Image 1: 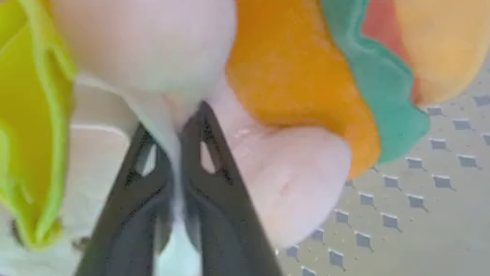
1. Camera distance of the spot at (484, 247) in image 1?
16.7 cm
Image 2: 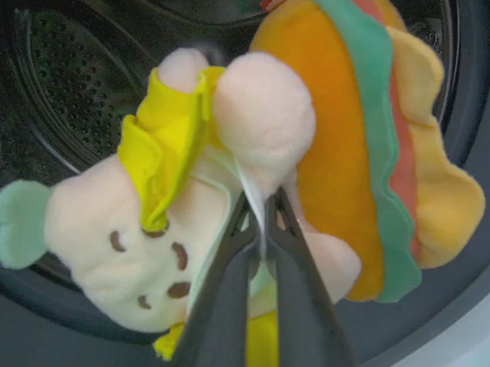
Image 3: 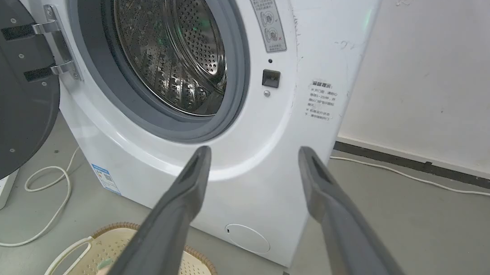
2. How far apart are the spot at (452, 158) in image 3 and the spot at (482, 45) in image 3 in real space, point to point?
37.7 cm
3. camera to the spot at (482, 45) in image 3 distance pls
55.0 cm
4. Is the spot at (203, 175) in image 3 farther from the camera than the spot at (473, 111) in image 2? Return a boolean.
false
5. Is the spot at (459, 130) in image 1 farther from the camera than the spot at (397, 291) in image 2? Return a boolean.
true
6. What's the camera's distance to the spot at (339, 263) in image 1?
18.9 cm
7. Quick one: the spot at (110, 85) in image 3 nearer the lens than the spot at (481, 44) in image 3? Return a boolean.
true
